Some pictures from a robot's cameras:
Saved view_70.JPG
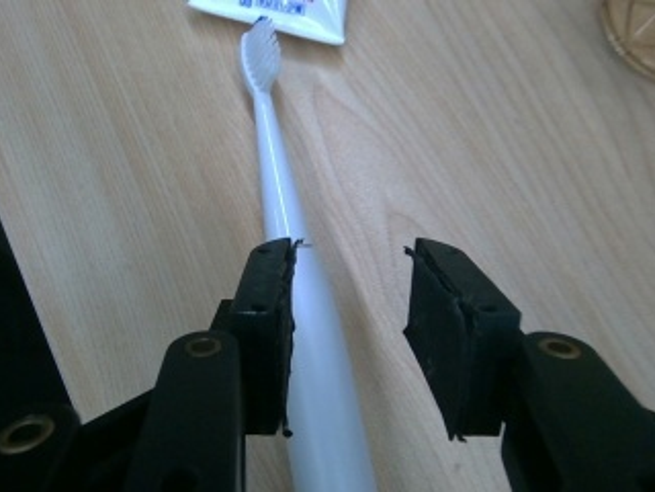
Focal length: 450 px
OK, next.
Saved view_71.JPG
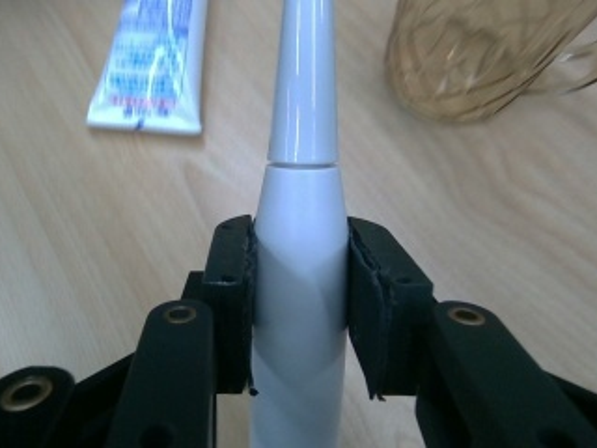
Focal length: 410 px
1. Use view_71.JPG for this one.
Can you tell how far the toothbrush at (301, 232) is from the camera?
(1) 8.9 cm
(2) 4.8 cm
1
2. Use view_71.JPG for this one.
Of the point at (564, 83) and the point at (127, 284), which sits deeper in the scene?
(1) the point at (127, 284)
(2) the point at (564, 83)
2
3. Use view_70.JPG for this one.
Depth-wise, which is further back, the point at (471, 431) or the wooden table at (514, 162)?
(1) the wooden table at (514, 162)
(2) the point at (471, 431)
1
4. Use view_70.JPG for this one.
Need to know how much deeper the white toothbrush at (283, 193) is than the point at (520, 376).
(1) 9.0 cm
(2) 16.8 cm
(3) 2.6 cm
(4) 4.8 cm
1
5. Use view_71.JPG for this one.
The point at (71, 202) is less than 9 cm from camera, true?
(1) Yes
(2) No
2
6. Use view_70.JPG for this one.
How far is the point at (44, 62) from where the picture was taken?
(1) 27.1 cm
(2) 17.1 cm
2
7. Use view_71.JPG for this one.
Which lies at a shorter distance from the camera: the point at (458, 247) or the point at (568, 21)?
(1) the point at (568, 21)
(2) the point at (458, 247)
1
